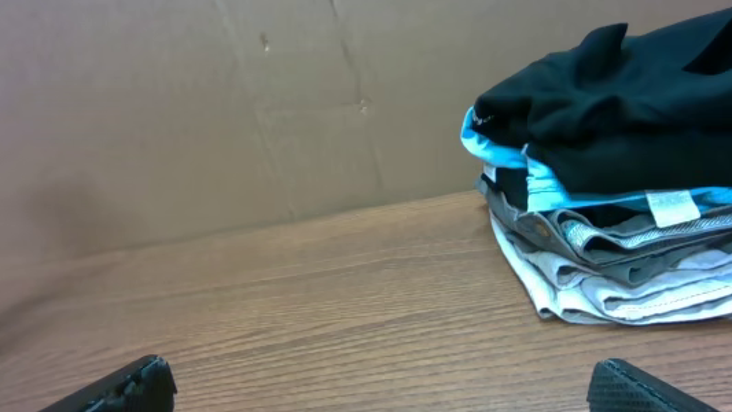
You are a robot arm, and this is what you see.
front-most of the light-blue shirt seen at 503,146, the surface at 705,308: surface at 705,308
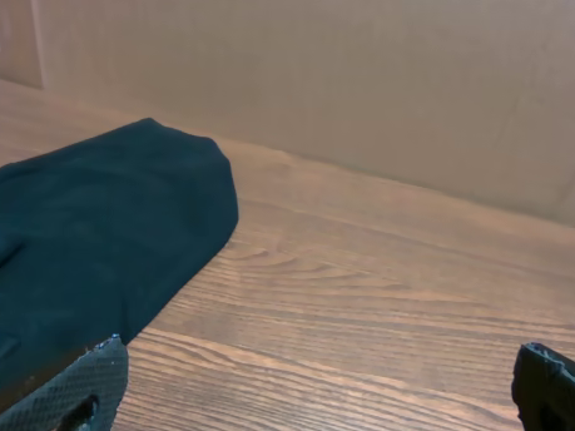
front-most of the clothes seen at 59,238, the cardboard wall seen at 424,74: clothes
